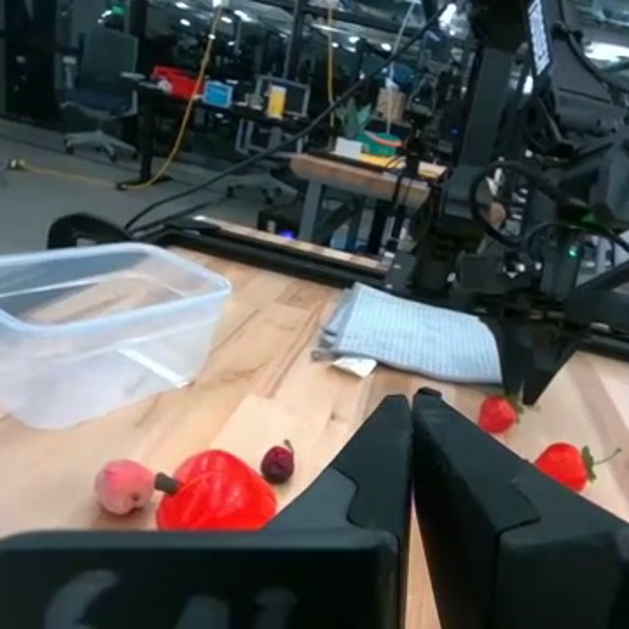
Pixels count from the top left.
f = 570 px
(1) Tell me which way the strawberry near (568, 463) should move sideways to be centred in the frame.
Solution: Left
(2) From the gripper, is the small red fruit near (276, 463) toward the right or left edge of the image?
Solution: Left
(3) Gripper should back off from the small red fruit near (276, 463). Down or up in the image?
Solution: Up
